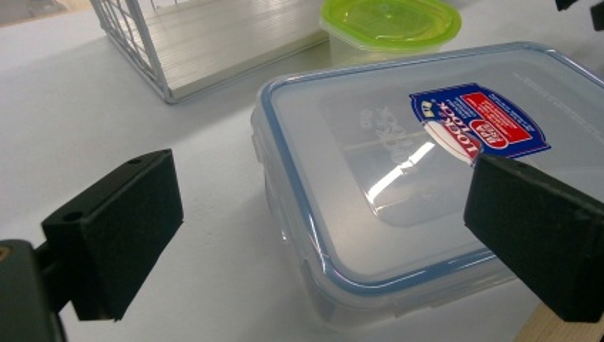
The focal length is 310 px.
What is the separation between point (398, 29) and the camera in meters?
0.24

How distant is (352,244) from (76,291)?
83mm

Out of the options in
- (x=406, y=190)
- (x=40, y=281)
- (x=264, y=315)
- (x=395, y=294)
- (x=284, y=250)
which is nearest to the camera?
(x=40, y=281)

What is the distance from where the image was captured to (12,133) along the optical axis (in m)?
0.23

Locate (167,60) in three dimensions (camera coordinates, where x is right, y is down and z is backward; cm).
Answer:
(-12.0, -9.9, -27.5)

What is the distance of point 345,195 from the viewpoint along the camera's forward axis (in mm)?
127

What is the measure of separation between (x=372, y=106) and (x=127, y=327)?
0.16m

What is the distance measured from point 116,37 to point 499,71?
0.34 meters

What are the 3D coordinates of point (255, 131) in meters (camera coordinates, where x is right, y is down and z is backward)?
(-0.023, -0.019, -0.153)

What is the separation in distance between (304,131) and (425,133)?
59 millimetres

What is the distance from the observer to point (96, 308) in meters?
0.07

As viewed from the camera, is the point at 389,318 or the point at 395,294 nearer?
the point at 395,294

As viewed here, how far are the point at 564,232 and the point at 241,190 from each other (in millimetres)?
168

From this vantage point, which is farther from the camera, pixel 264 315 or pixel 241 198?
pixel 241 198

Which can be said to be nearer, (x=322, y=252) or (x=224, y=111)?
(x=322, y=252)

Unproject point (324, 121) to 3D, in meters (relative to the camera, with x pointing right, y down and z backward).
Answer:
(0.011, -0.024, -0.151)

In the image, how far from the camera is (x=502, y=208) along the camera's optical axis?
78mm

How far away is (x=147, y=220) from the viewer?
7.8 centimetres

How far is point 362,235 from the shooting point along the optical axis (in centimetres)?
11.6

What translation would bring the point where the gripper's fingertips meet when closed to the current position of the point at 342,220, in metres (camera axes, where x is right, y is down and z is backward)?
(0.006, 0.017, -0.008)

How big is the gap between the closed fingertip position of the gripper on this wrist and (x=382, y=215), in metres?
0.03

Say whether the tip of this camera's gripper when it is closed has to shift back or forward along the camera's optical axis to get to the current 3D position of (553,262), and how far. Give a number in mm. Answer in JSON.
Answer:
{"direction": "back", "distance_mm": 47}

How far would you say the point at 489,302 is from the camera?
6.34 inches

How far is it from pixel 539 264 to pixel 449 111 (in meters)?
0.11

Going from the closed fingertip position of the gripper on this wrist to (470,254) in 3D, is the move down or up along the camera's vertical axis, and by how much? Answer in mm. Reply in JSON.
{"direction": "down", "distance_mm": 29}

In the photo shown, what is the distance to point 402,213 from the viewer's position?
0.12 meters

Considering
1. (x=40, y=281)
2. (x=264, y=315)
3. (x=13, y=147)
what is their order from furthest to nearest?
(x=13, y=147)
(x=264, y=315)
(x=40, y=281)
